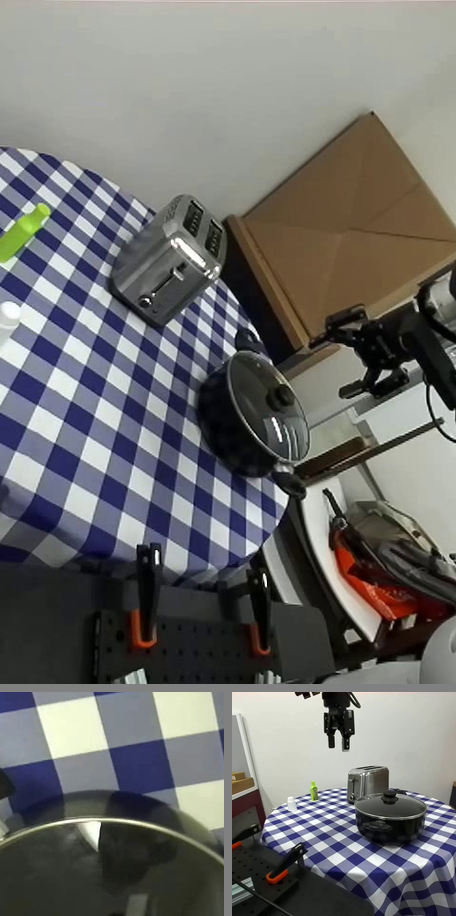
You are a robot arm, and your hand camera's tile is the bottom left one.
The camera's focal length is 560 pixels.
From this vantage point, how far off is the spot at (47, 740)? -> 453 mm from the camera.
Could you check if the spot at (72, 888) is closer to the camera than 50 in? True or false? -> true
